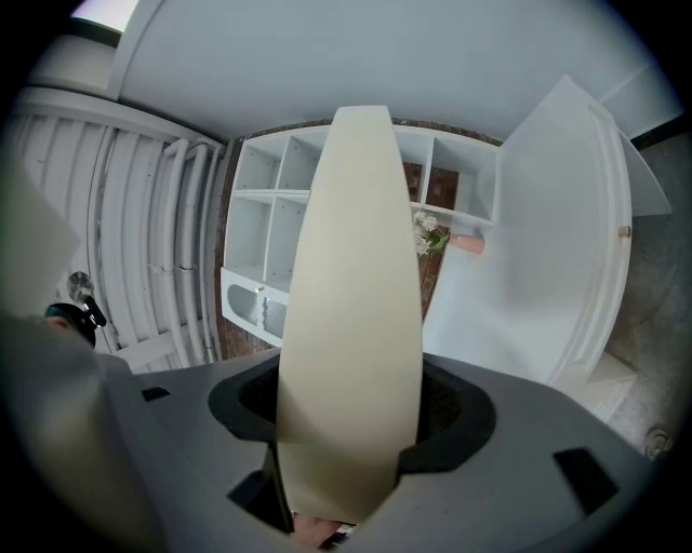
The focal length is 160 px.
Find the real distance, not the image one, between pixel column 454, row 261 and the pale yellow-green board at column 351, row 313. As the crow flies, pixel column 454, row 261 to the pale yellow-green board at column 351, row 313 is 77.8 centimetres.
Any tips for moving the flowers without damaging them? Grip the vase gently rather than the blooms, and keep it steady as you move it.
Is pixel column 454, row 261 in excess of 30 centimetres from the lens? Yes.
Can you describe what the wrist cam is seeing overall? The fisheye view shows a room with white furniture, including an open cubby shelf and a cabinet with a door, against a pale wall. A long pale cream piece fills the middle of the frame, and the grey and black gripper body is along the bottom. White pipes run along the ribbed wall on the left.
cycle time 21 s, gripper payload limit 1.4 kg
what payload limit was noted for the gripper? 1.4 kg
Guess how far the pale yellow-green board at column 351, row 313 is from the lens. The pale yellow-green board at column 351, row 313 sits 6.8 centimetres from the camera.
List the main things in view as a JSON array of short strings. ["long pale cream piece", "white cubby shelf", "white flowers", "pinkish vase", "white cabinet door", "white pipes", "grey and black gripper body"]
